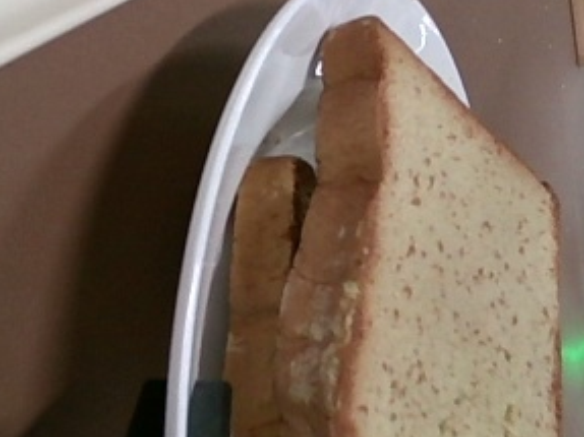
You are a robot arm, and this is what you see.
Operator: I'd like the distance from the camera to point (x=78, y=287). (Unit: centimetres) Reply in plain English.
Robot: The camera is separated from point (x=78, y=287) by 15.9 cm.
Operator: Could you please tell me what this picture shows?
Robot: It shows a close-up of sliced bread on a white plate, seen from a camera near a gripper.
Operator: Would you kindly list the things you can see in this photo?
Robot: I can see two slices of bread, a white plate, a brownish surface, a dark gripper tip and a small green glow.
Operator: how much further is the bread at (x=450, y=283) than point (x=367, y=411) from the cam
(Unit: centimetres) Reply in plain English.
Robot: Taking point (x=367, y=411) as the reference, the bread at (x=450, y=283) is farther away by 3.3 cm.
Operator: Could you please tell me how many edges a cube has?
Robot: Twelve edges.
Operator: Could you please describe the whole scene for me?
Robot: Two thick slices of bread with brown crusts rest on a shiny white plate, and the nearer slice shows a pale, speckled face. The plate sits on a brownish surface with a dark shadow to its left. A dark gripper tip shows at the bottom edge, and there is a small green glow at the right.
